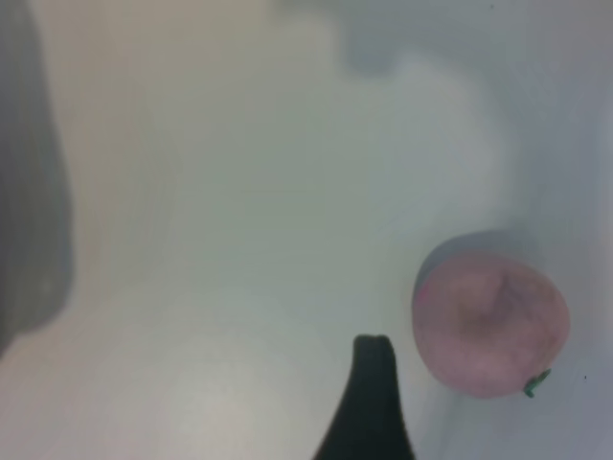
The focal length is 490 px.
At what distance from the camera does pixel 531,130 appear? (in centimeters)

Roughly 24.9 cm.

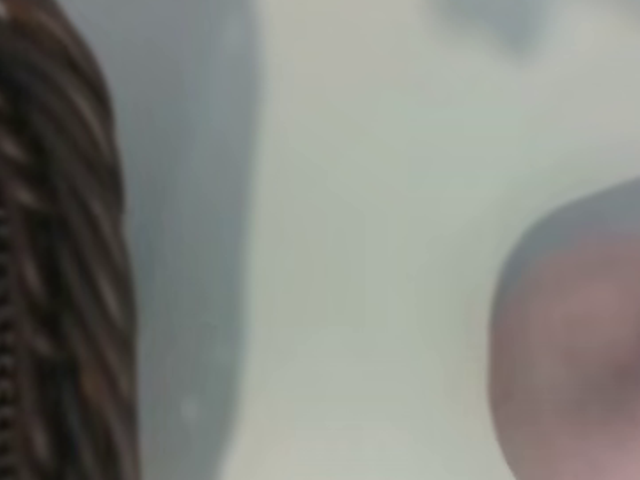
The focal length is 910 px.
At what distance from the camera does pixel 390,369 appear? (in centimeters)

Roughly 22.0 cm.

